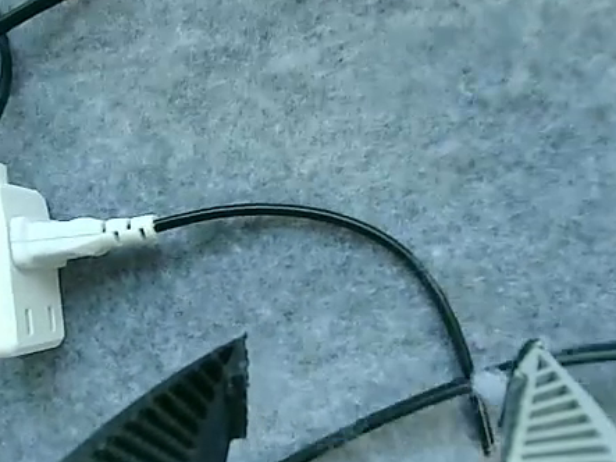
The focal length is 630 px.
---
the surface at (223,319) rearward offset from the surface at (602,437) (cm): 8.5
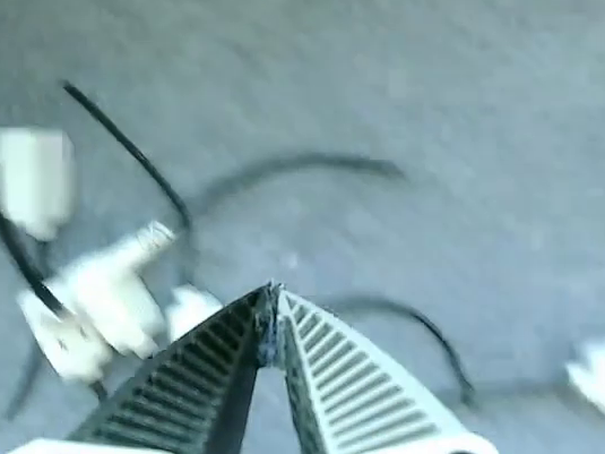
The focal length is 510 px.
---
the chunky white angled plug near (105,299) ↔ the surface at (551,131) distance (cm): 22.7
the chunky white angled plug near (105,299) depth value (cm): 25.6
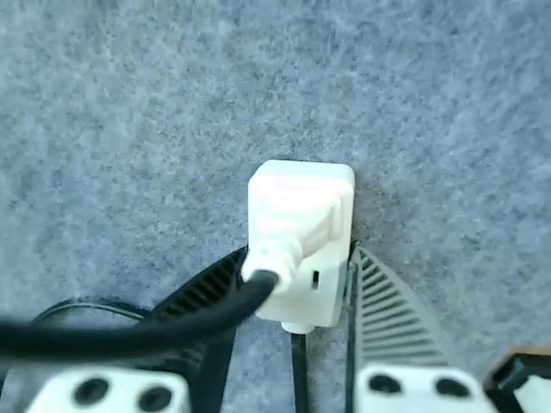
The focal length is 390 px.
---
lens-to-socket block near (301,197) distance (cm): 10.8
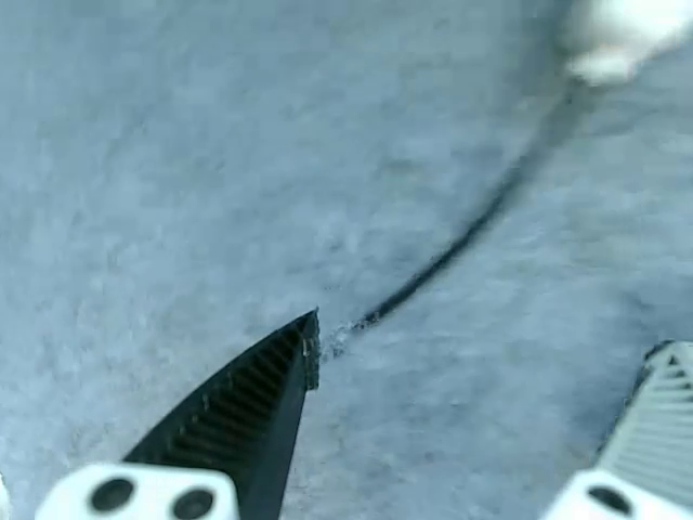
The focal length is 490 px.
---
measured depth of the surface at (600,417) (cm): 15.9
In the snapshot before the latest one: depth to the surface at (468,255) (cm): 12.2
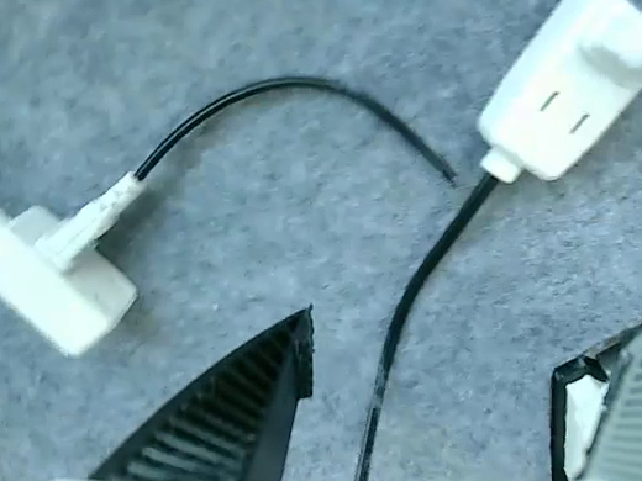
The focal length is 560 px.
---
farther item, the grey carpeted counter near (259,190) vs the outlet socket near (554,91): grey carpeted counter
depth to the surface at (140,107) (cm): 18.9
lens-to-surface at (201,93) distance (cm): 18.6
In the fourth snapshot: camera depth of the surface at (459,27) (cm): 14.4
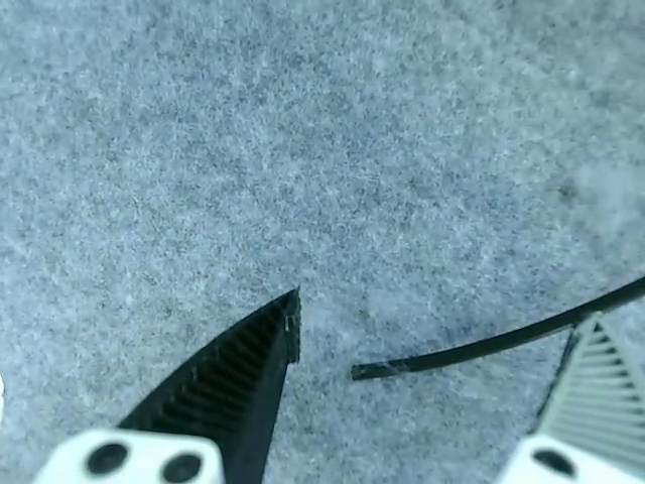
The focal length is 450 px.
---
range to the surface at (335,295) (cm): 15.1
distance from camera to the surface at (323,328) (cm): 15.3
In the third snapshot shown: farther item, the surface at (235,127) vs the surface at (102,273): surface at (102,273)
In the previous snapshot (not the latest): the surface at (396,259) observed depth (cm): 20.4
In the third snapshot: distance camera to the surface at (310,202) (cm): 10.7
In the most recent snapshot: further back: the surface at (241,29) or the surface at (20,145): surface at (20,145)
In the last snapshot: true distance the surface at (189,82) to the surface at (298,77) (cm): 3.9
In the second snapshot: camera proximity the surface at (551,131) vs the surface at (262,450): surface at (551,131)
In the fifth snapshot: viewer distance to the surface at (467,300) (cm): 20.9
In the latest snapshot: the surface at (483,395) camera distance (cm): 14.2
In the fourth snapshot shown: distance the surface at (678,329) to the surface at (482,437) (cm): 6.9
